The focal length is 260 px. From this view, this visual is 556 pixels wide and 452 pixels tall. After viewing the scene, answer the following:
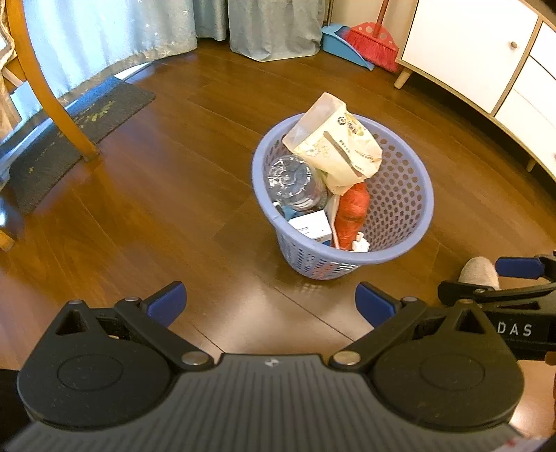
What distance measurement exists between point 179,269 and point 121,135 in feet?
1.60

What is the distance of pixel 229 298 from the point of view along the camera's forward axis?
47.4 centimetres

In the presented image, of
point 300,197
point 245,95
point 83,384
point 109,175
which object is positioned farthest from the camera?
point 245,95

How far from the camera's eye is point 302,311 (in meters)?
0.47

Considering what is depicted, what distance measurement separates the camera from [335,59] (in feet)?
3.14

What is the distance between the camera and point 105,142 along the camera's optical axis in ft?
2.14

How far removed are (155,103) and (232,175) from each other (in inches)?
17.09

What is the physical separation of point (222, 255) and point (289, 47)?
85.8 cm

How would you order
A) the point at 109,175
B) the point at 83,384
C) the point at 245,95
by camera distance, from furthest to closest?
the point at 245,95, the point at 109,175, the point at 83,384

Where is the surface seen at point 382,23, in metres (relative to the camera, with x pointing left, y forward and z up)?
(-0.456, 0.794, 0.853)

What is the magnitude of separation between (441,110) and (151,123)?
1121 millimetres

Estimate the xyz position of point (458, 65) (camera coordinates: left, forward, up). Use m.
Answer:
(-0.625, 0.592, 0.539)

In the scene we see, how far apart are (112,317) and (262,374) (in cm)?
6.0

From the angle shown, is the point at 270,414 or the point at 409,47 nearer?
the point at 270,414

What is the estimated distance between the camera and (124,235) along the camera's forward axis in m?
0.52

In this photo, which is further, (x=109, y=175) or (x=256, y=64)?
(x=256, y=64)

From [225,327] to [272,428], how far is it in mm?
442

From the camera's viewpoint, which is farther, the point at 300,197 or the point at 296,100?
the point at 296,100

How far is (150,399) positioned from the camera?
0.139 ft

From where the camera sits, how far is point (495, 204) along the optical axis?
2.155 ft

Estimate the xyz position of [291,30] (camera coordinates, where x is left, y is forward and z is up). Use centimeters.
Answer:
(-6.3, 80.0, 74.3)

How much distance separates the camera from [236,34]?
84.7 cm

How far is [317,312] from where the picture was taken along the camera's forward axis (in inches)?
18.66
